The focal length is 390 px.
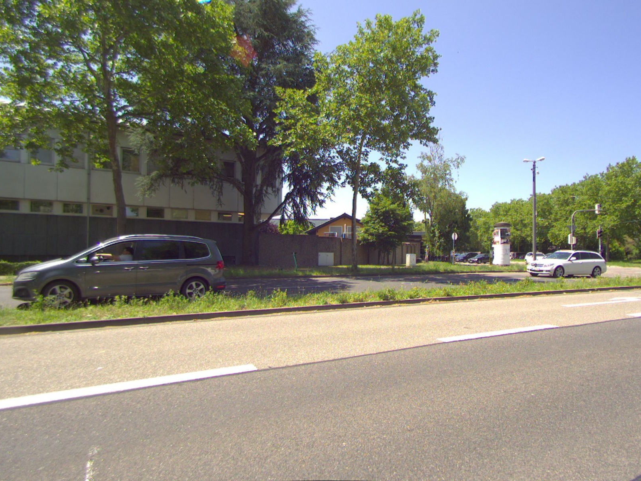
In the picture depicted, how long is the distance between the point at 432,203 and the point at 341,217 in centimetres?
2614

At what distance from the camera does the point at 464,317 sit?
802 cm

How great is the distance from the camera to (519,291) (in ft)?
41.2

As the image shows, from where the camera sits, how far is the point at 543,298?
36.5 feet

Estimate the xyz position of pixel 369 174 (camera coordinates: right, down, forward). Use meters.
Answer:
(2.71, -3.48, 21.79)

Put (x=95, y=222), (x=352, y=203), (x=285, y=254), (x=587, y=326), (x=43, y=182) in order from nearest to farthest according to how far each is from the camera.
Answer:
(x=587, y=326)
(x=352, y=203)
(x=43, y=182)
(x=95, y=222)
(x=285, y=254)

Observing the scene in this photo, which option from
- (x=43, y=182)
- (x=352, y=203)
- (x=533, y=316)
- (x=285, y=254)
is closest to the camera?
(x=533, y=316)

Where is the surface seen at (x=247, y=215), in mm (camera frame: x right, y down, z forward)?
(-4760, -1603, 25858)

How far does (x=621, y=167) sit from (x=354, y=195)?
61030 millimetres

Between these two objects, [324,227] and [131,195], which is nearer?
[131,195]

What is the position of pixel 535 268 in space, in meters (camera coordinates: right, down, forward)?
(12.20, 1.54, 22.01)

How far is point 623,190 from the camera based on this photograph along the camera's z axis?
58357 mm

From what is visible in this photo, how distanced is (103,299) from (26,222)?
17.8m

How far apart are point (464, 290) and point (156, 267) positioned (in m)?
8.64

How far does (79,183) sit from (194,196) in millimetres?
6522

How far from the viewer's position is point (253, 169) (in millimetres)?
28596

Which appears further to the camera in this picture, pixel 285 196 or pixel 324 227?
pixel 324 227

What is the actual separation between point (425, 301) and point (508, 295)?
135 inches

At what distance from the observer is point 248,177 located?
25741mm

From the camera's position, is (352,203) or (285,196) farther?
(285,196)

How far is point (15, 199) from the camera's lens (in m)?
24.3

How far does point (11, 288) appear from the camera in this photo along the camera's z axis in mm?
11723

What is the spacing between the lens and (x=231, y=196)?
1094 inches
